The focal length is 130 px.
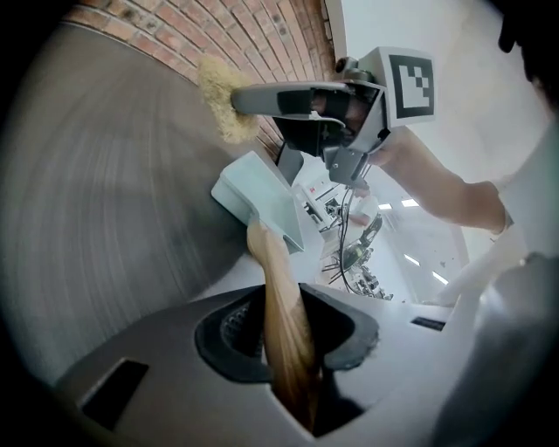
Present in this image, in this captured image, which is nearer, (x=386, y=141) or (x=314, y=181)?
(x=386, y=141)

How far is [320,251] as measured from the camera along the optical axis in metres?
0.487

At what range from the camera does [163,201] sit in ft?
0.290

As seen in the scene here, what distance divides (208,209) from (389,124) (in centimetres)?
18.8

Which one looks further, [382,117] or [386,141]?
[386,141]

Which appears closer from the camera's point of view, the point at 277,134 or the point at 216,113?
the point at 216,113

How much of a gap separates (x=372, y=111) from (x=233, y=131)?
0.433 ft

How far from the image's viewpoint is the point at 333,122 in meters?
0.107

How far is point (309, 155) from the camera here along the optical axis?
1.241 metres

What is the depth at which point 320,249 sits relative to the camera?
0.501 metres

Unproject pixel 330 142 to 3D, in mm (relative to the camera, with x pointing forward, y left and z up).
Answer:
(127, -53, 85)

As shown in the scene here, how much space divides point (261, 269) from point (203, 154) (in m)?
0.191

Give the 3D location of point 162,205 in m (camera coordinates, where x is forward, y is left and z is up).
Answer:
(0.086, 0.097, 0.013)

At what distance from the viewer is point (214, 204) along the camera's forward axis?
0.465 ft

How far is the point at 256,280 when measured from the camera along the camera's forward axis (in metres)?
0.134

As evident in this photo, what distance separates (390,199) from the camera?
3.148m

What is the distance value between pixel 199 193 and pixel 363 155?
7.39 inches

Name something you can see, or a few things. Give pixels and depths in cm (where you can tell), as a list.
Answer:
- handle [281, 316]: 7.2 cm
- scrubber [222, 98]
- pan [261, 197]
